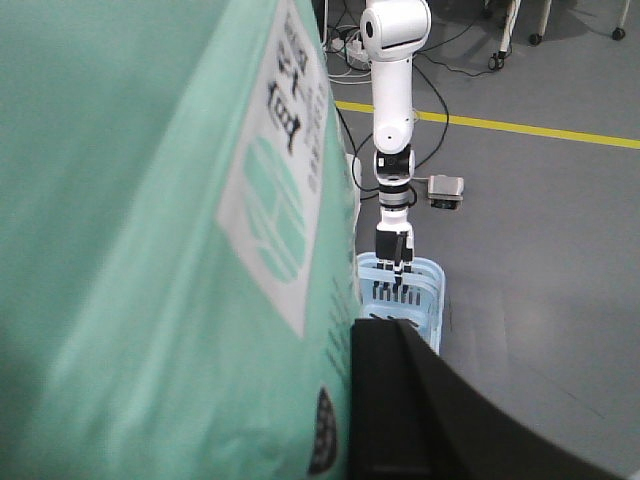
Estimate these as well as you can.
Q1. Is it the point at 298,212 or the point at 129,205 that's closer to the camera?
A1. The point at 129,205.

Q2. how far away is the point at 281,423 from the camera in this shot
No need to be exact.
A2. 3in.

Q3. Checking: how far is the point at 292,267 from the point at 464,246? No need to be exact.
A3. 62in.

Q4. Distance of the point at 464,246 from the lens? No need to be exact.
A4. 62in.

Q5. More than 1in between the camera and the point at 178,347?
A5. Yes.

